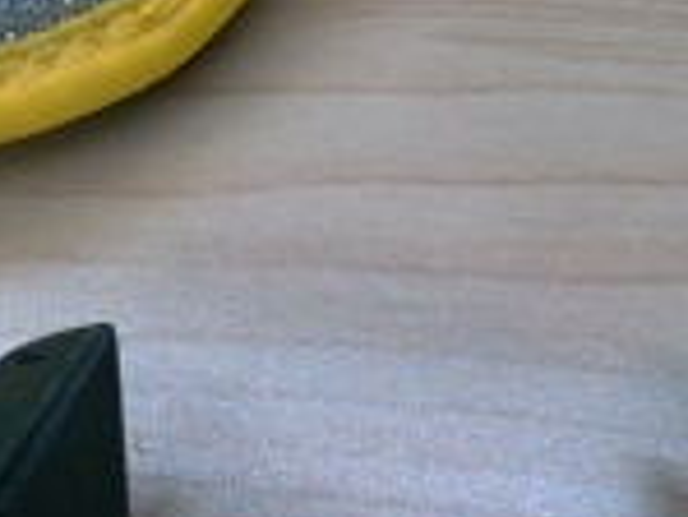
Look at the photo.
camera range to the point at <468, 103>: 5.5 inches
est. distance the point at <90, 214> to the point at <237, 468>: 1.6 inches
depth of the point at <237, 468>: 4.3 inches
spatial distance the point at <468, 103> to the point at <464, 454>: 2.0 inches
the point at <399, 237> range from camera: 5.0 inches
viewer distance to the point at <11, 163>: 5.2 inches
closest between the point at <570, 34> and the point at <464, 454>: the point at <464, 454>
